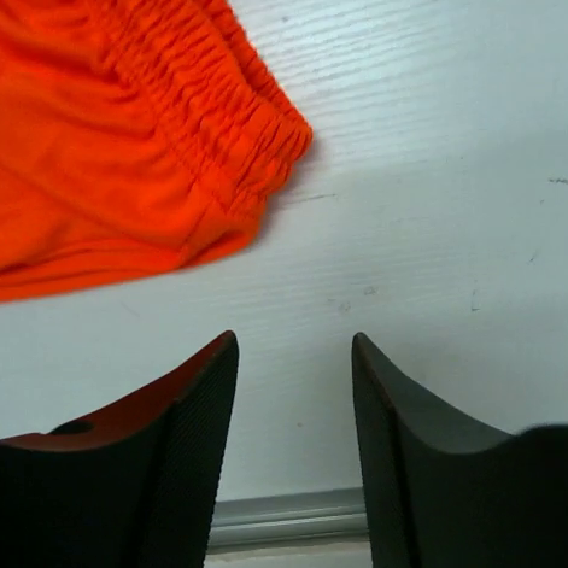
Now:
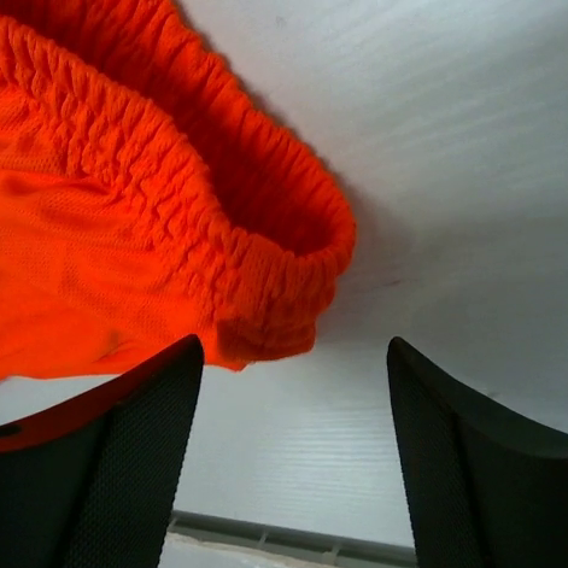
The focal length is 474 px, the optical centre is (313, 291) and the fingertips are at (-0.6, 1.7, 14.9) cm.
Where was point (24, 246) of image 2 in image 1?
[16, 129]
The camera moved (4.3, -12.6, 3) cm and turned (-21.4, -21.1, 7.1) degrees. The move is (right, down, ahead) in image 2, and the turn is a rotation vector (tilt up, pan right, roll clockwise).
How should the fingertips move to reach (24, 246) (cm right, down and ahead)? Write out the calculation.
In image 1: (16, 129)
Lens distortion: small
Corrected for the turn = (16, 129) rotated by (21.4, 21.1, -7.1) degrees = (161, -27)
Parallax in y = -27 - 246 = -273 px
Pixels from centre = -27 - 291 = -318 px
Depth = (focal length · move down - pixels from centre · move ahead) / parallax = (474 · (-12.6) - (-318) · 3) / (-273) = (-5972.4 - (-954)) / (-273) = -5018.4 / (-273) = 18.4 cm
Right of the camera ≈ -11.4 cm
Down from the camera ≈ -1.8 cm
Offset = (right, down, depth) - fingertips = (-11.4, -1.8, 18.4) - (-0.6, 1.7, 14.9) = (-10.8, -3.5, 3.5) cm
Between the fingers? no
